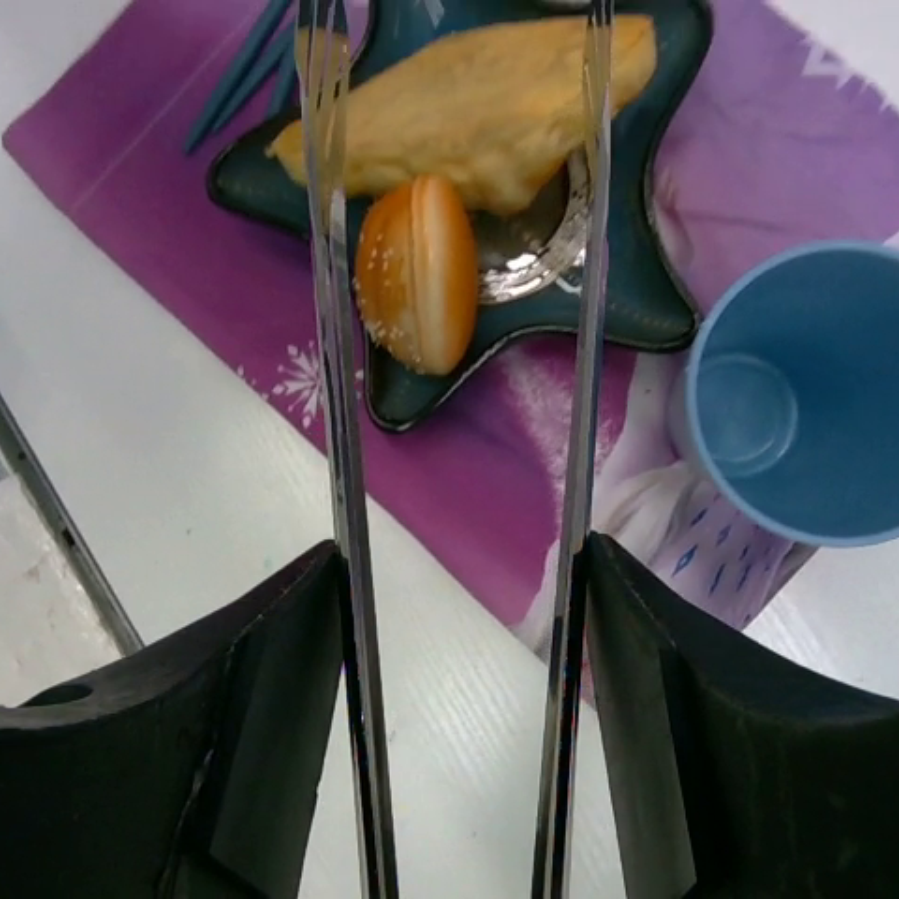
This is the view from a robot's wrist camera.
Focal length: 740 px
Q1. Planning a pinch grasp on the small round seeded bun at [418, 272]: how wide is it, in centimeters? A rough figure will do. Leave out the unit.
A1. 5

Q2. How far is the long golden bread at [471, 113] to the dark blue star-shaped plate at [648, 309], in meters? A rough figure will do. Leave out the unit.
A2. 0.10

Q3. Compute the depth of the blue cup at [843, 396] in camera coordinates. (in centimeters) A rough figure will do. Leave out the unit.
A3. 29

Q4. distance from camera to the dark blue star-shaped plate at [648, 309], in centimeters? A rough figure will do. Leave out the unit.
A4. 30

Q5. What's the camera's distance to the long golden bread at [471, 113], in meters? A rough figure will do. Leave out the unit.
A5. 0.28

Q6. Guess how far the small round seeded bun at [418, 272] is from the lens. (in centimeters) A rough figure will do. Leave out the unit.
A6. 26

